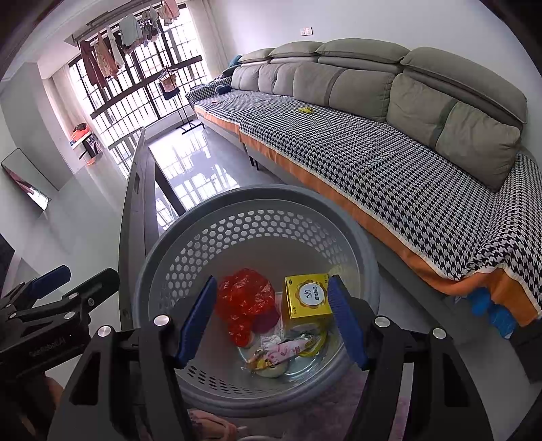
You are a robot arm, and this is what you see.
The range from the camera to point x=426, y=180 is 56.3 centimetres.
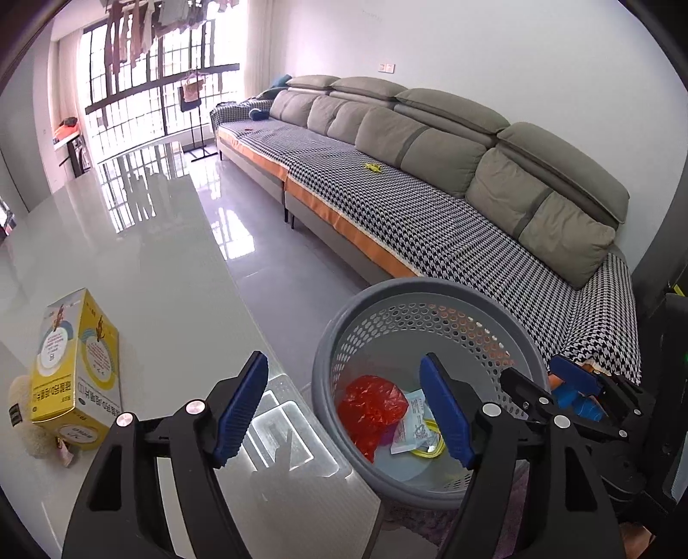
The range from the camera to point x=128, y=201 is 34.8 centimetres.
